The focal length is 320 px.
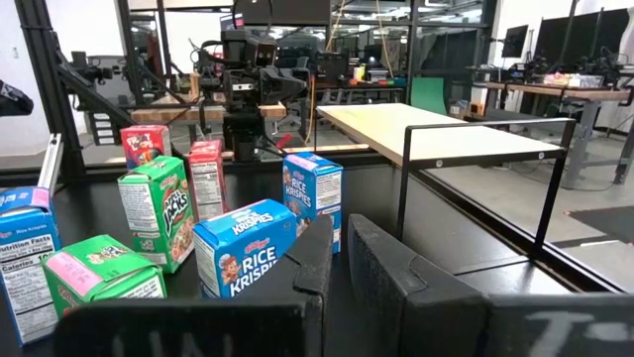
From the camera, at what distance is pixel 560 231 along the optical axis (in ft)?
6.028

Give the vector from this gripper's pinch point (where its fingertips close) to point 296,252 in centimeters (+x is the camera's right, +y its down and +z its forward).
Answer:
(-1.5, 0.0, -3.2)

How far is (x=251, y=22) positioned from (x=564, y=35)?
3.776 meters

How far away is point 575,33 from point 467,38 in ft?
3.909

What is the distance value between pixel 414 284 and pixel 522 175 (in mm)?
3079

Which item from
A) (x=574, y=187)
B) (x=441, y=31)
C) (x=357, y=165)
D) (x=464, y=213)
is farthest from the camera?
(x=441, y=31)

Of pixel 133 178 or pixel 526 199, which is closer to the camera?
pixel 133 178

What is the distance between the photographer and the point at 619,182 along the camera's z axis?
8.238 feet

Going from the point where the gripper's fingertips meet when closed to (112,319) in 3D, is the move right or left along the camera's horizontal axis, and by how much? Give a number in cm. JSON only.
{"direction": "left", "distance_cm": 3.2}

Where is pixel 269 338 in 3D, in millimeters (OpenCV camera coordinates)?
(-5, 18, 35)

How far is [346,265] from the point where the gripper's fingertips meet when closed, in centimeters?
26.3

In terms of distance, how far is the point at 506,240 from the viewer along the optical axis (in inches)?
16.93

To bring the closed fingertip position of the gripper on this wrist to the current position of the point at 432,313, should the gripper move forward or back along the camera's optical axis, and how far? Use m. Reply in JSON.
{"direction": "back", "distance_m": 0.061}

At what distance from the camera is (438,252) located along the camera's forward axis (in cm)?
38.3

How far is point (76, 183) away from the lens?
0.561 meters

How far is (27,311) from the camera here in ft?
0.892

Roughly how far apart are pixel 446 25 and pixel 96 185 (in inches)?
174.98

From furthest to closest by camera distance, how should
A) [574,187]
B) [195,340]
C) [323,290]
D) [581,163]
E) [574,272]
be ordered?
[581,163] > [574,187] > [574,272] > [323,290] > [195,340]

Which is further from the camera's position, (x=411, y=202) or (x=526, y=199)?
(x=526, y=199)

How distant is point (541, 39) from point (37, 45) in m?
4.136

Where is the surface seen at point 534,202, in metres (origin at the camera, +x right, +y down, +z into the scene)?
(1.483, 0.183, 2.155)

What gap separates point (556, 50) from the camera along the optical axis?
3199mm

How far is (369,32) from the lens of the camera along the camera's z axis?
12.994ft

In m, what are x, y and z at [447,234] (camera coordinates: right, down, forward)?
(0.179, 0.079, 0.434)

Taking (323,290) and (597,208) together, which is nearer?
(323,290)

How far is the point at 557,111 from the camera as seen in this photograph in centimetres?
298.8

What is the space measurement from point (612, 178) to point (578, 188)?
0.490m
